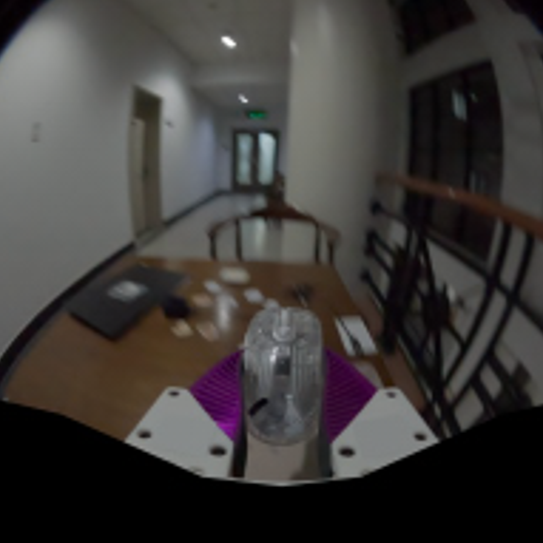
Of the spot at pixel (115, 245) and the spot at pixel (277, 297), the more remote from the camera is the spot at pixel (115, 245).
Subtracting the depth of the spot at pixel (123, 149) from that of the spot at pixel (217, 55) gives seventy-three centimetres.
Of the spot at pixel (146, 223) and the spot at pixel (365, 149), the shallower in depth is the spot at pixel (365, 149).
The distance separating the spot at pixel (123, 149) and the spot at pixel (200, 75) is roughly two hundred sixty-one centimetres.
